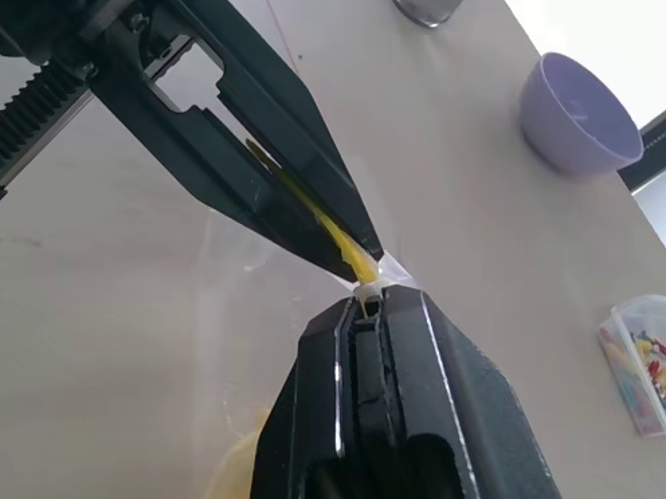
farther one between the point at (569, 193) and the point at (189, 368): the point at (569, 193)
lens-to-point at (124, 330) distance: 20.9 cm
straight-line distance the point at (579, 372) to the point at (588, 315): 6.7 cm
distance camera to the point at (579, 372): 38.5 cm
